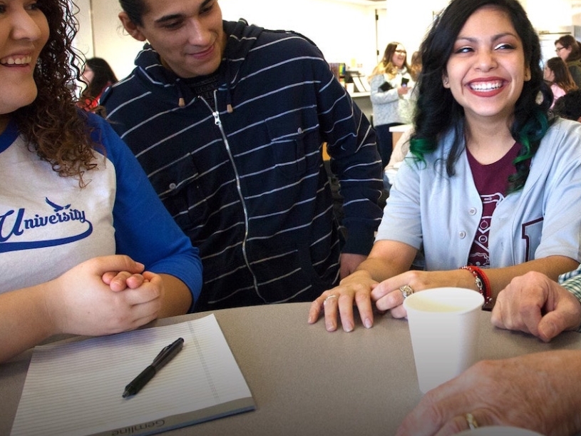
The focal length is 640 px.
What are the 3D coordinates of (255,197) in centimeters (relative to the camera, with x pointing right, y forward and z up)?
(-11, 213, 7)

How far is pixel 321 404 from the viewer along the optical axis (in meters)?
0.93

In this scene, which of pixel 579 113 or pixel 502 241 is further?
pixel 579 113

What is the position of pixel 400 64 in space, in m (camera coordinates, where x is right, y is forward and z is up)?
(1.34, 7.62, 1.86)

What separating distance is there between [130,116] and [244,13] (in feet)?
18.8

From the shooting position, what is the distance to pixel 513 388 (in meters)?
0.80

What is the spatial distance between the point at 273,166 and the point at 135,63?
23.8 inches

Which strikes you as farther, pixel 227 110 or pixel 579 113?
pixel 579 113

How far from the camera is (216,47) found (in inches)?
81.4

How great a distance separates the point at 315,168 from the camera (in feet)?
7.20

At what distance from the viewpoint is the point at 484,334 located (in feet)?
3.67

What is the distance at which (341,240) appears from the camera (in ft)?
7.90

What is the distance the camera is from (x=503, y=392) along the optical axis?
802mm

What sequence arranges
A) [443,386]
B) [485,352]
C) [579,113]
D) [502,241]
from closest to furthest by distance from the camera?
1. [443,386]
2. [485,352]
3. [502,241]
4. [579,113]

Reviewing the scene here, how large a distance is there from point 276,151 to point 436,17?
2.23 ft

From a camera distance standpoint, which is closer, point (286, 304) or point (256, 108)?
point (286, 304)

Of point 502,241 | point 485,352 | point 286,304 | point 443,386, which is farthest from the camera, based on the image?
point 502,241

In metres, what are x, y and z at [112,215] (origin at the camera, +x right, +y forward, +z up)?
(-0.39, 1.48, 0.01)

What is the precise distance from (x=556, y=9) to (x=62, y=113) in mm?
5957

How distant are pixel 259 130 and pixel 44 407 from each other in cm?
131

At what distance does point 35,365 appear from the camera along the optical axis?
1.12 m

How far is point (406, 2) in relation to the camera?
20.7 feet

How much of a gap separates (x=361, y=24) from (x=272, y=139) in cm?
592
